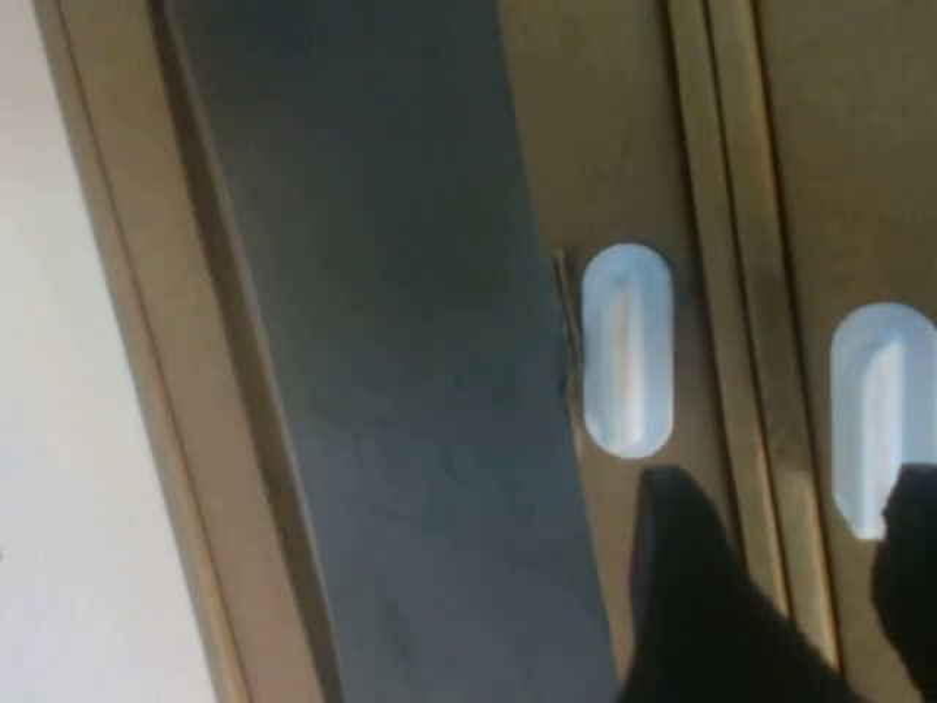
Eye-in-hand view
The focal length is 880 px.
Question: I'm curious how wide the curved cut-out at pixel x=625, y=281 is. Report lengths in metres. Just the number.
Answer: 0.015

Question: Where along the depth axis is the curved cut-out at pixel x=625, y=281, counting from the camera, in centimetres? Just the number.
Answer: 14.9

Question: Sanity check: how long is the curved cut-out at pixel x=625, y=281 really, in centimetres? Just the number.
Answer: 3.7

